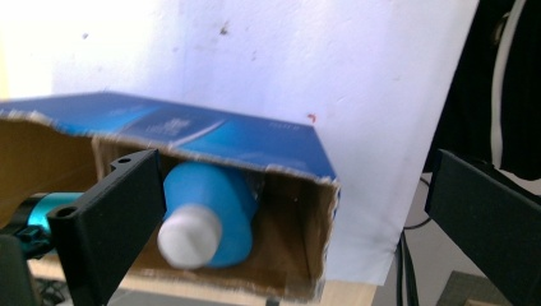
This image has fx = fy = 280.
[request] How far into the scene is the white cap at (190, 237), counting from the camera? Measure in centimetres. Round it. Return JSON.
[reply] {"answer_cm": 15}
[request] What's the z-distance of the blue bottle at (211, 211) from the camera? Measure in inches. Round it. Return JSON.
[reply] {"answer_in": 6}
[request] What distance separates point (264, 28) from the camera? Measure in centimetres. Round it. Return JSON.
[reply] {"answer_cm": 30}
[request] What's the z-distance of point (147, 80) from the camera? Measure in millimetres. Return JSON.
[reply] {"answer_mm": 316}
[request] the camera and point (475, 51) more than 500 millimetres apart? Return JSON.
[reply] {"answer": false}
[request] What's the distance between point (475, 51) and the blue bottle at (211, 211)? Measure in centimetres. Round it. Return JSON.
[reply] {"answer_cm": 39}
